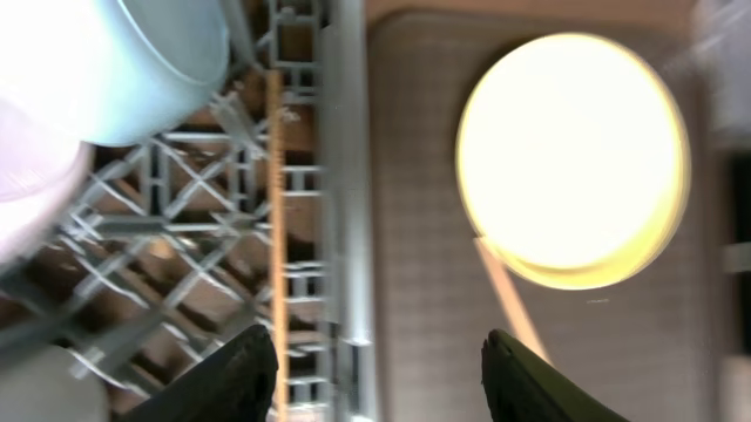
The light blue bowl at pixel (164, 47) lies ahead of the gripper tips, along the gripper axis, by 8.7 cm.
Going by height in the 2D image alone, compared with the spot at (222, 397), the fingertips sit higher.
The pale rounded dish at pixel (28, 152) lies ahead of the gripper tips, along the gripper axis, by 7.8 cm.
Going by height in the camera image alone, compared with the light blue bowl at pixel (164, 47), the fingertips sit lower.
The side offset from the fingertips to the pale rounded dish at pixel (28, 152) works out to 14.2 cm left.
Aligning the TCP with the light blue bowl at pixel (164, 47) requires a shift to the left.
